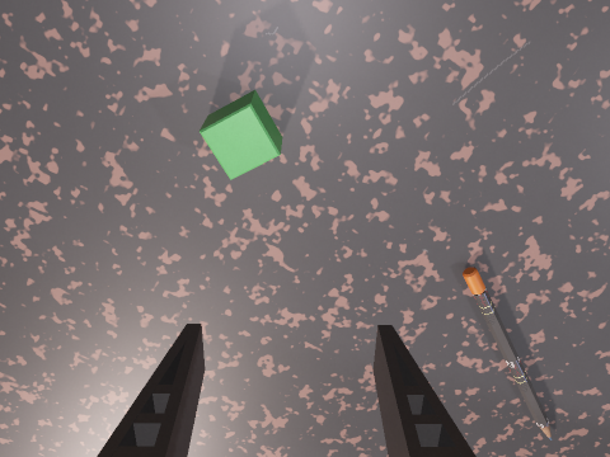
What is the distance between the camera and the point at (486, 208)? Somewhere near 0.278 m.
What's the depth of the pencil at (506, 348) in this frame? Looks like 0.311 m.
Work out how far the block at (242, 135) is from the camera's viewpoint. Roughly 0.232 m from the viewpoint.
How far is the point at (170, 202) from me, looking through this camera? Roughly 0.276 m.
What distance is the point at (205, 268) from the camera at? It's about 0.295 m away.
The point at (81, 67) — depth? The point at (81, 67) sits about 0.244 m away.
